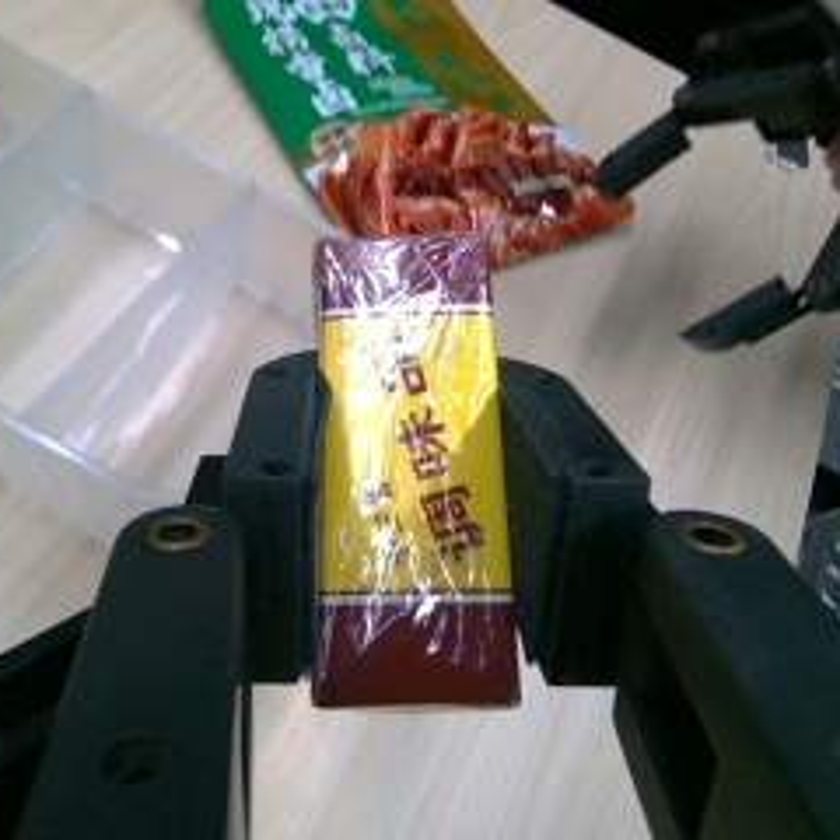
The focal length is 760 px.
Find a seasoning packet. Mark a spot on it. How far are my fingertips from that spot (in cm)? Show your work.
Where the fingertips would meet: at (420, 433), depth ≈ 11.2 cm
Seasoning packet: at (418, 645), depth ≈ 9.6 cm
Ahead = object depth − fingertip depth = 9.6 − 11.2 = -1.6 cm
Right of the fingertips ≈ -0.2 cm
Down from the fingertips ≈ 2.7 cm
Straight-line distance = √(ahead² + right² + down²) = √((-1.6)² + (-0.2)² + 2.7²) = 3.1 cm
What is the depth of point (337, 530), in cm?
10.1
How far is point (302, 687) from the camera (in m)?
0.259
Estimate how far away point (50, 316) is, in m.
0.305
